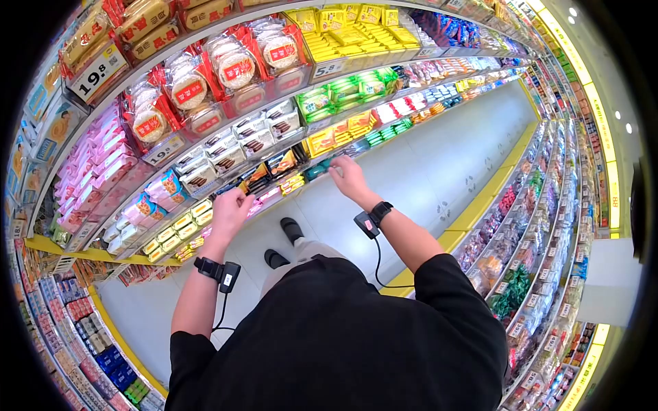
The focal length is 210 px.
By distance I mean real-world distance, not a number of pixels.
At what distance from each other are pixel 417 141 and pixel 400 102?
97.5cm

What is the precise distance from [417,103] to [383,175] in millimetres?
798

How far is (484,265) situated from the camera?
1.20m

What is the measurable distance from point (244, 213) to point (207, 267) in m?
0.15

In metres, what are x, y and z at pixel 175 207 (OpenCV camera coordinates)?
(-0.486, -0.010, 0.551)

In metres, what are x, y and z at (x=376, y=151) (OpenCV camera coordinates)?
(0.428, -0.509, 1.719)

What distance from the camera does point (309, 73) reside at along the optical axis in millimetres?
423

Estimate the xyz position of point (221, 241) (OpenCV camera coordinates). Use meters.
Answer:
(-0.229, 0.067, 0.417)

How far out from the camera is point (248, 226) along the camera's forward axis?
4.868 ft

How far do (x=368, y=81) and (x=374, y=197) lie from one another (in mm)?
453

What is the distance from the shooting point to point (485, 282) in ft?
3.74

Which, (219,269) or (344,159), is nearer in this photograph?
(219,269)

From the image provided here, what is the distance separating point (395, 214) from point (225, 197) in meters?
0.40

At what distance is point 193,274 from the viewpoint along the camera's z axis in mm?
362

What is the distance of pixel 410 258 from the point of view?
0.45 metres

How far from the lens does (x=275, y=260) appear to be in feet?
4.95

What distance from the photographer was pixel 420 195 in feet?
6.39

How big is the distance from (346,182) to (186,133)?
0.41 m

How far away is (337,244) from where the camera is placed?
63.89 inches
